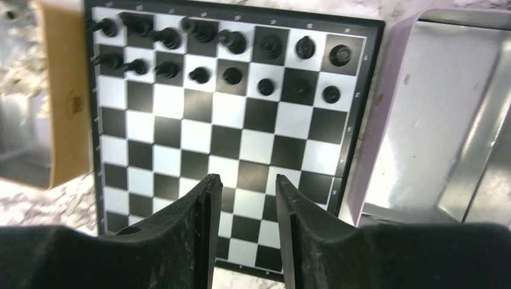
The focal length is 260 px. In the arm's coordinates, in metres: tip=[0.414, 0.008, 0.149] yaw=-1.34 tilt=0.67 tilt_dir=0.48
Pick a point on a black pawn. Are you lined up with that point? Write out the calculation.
Black pawn: at (331, 93)
Where the gripper would land if it went straight down: (274, 140)
Gap right in the image: about 0.052 m
Gap up in the image: about 0.044 m
Image right, in the arm's axes = (cos(yaw), sin(yaw)) = (cos(-1.34), sin(-1.34)) = (0.229, -0.973)
Image up, in the arm's axes = (-sin(yaw), cos(yaw)) = (0.973, 0.229)
Move = gap right * image right + gap up * image up = 0.052 * (0.229, -0.973) + 0.044 * (0.973, 0.229) = (0.055, -0.041) m
Target = tip + move = (0.414, 0.008) + (0.055, -0.041) = (0.469, -0.033) m
Distance to move = sqrt(0.055^2 + (-0.041)^2) = 0.069 m
Lined up (within 0.02 m)? 0.069 >= 0.02, so no
